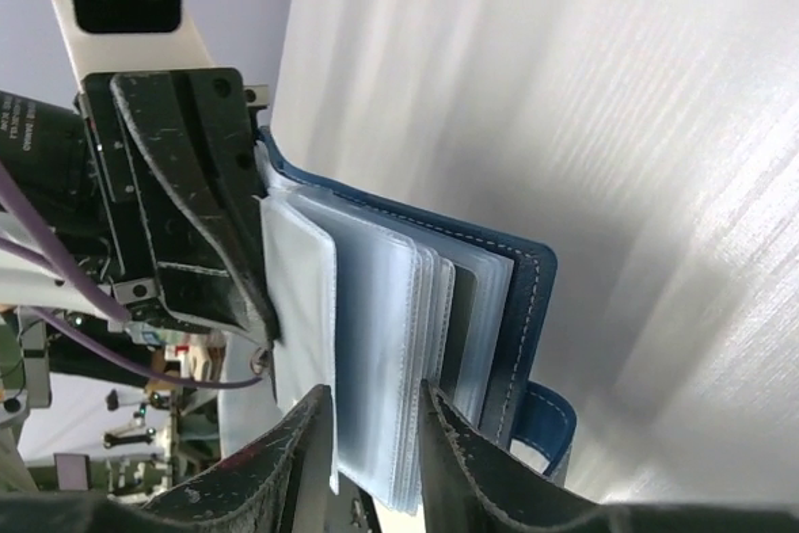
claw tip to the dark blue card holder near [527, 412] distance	4.3 cm.
